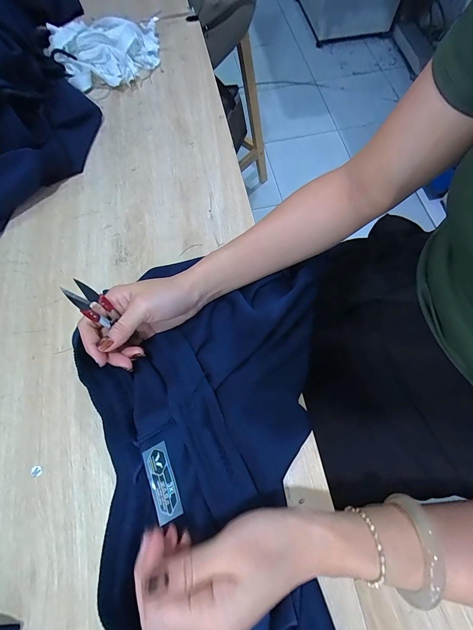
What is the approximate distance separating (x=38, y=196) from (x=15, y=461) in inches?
14.24

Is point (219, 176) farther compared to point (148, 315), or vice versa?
point (219, 176)

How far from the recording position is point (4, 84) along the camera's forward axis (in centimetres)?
39.2

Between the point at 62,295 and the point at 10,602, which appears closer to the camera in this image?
the point at 10,602

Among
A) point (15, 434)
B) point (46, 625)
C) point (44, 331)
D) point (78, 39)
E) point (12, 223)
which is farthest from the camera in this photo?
point (78, 39)

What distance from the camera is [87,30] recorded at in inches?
20.41

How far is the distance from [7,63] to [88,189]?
0.560 feet

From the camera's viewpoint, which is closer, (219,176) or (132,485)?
(132,485)

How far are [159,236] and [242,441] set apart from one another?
291mm

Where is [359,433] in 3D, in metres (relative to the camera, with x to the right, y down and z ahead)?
(0.139, 0.133, 0.335)

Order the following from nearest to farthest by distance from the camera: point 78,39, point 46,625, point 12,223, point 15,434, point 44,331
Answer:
point 46,625 → point 15,434 → point 44,331 → point 12,223 → point 78,39

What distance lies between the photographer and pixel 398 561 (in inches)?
8.18

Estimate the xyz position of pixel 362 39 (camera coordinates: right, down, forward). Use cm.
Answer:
(72.7, -158.7, 171.5)

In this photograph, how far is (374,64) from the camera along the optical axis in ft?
5.460

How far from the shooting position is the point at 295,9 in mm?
1820

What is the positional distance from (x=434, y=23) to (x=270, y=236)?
2198 mm

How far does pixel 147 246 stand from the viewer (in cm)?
41.8

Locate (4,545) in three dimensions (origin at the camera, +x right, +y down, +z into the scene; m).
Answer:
(-0.230, 0.229, 0.296)

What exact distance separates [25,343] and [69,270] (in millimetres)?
109

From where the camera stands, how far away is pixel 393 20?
1.620 metres

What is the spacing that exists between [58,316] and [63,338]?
3.2 centimetres

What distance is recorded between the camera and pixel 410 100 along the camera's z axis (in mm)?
272

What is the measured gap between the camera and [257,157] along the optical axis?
1.289m
